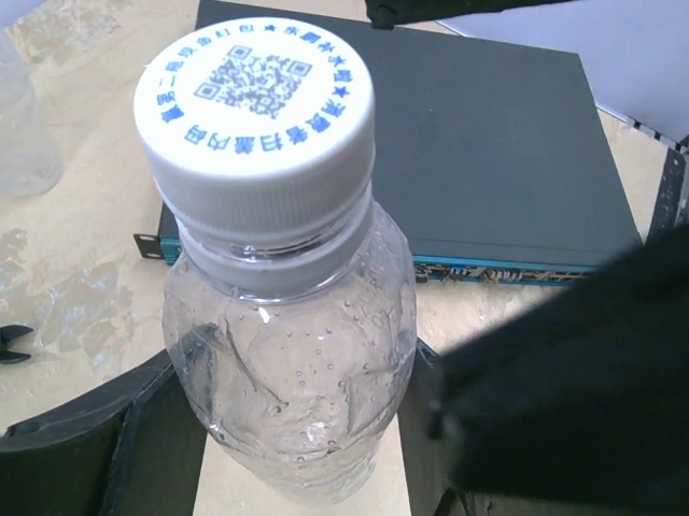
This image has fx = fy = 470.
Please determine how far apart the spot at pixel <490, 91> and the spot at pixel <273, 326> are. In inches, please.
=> About 19.5 in, straight-line.
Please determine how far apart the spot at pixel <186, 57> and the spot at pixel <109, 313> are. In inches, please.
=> About 14.2 in, straight-line.
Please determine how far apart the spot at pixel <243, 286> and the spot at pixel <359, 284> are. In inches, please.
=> About 0.9 in, straight-line.
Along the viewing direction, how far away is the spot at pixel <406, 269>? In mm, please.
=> It's roughly 102 mm from the lens.
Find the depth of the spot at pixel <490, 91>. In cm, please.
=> Depth: 50.3 cm.
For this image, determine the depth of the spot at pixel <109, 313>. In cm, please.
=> 36.8 cm, roughly.
